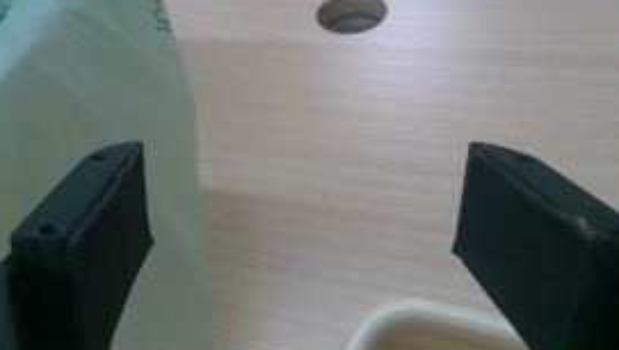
- the bag at column 3, row 129 distance from lens: 11.8 centimetres.
- the spot at pixel column 295, row 19 depth value: 35.7 centimetres.
- more distant of the spot at pixel column 21, row 207 / the spot at pixel column 588, row 223: The spot at pixel column 21, row 207.
- the spot at pixel column 343, row 104 observed depth: 29.9 centimetres.
- the spot at pixel column 302, row 330 camera range: 22.2 centimetres.
- sensor-to-spot at pixel column 373, row 28 distance: 33.8 centimetres.
